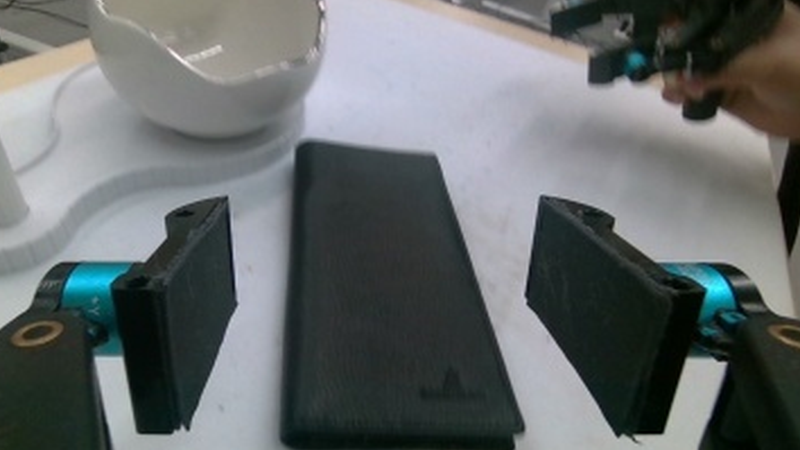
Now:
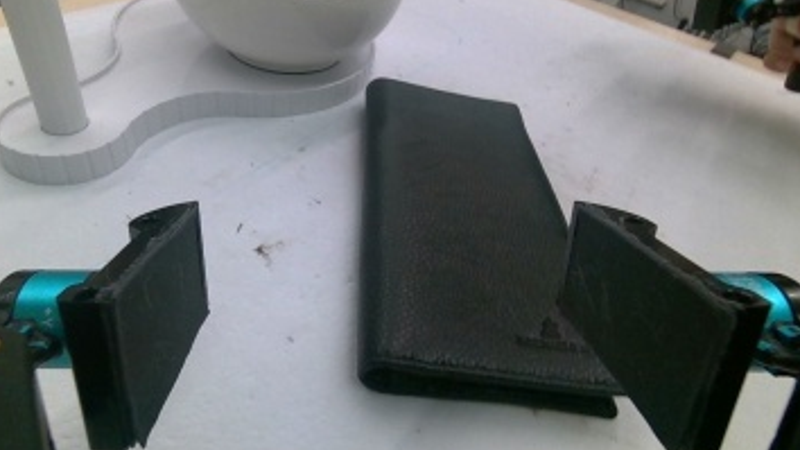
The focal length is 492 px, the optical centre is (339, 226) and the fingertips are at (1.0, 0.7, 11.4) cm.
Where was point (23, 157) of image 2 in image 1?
out of view
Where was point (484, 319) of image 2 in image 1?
[392, 376]
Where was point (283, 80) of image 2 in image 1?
[215, 148]
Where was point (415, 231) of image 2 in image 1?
[333, 296]
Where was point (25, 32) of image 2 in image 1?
out of view
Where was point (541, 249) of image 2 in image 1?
[449, 302]
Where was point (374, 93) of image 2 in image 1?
[302, 155]
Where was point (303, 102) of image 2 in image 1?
[236, 168]
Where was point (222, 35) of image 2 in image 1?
[153, 112]
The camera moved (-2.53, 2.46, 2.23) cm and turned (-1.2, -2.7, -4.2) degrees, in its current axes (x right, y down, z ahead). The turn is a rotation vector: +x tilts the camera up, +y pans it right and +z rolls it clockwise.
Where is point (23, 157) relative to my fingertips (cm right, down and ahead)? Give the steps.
Match in image 1: out of view, so can't triangulate
Depth by eye ≈ 20.8 cm
Right of the camera ≈ -13.5 cm
Down from the camera ≈ -3.0 cm
Offset = (right, down, depth) − fingertips = (-13.5, -3.0, 20.8) − (1.0, 0.7, 11.4) = (-14.5, -3.7, 9.4) cm
Between the fingers? no
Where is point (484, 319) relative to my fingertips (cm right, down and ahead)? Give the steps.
Match in image 1: (392, 376)
Lens distortion: small
Without the rotation = (392, 376) rotated by (1.2, 2.7, 4.2) degrees = (404, 370)
Disparity in x = 404 − 484 = -80 px
Pixels from centre = 404 − 339 = 65 px
Depth = (focal length × move right − pixels from centre × move ahead) / disparity = (492 × (-2.53) − 65 × 2.23) / (-80) = (-1244.76 − 144.95) / (-80) = -1389.71 / (-80) = 17.4 cm
Right of the camera = (x − centre x) × depth / focal length = (484 − 339) × 17.4 / 492 = 5.1 cm
Down from the camera = (y − centre y) × depth / focal length = (319 − 226) × 17.4 / 492 = 3.3 cm
Offset = (right, down, depth) − fingertips = (5.1, 3.3, 17.4) − (1.0, 0.7, 11.4) = (4.1, 2.6, 6.0) cm
Between the fingers? no
